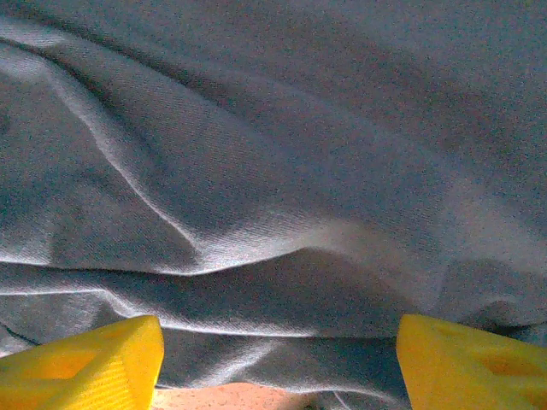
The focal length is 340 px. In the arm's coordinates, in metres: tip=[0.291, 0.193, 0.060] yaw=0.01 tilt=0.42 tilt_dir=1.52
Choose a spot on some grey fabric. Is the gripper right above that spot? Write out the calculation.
Grey fabric: at (200, 151)
Spot straight below the gripper: (277, 301)
Gap right in the image ≈ -0.026 m
Gap up in the image ≈ 0.054 m
Image right, in the arm's axes = (cos(yaw), sin(yaw)) = (cos(0.01), sin(0.01)) = (1.000, 0.010)
Image up, in the arm's axes = (-sin(yaw), cos(yaw)) = (-0.010, 1.000)
Move = gap right × image right + gap up × image up = -0.026 × (1.000, 0.010) + 0.054 × (-0.010, 1.000) = (-0.027, 0.054) m
Goal = tip + move = (0.291, 0.193) + (-0.027, 0.054) = (0.264, 0.247) m
Length of the move = √((-0.027)² + 0.054²) = 0.060 m
Lined up (within 0.02 m)? 0.060 ≥ 0.02, so no
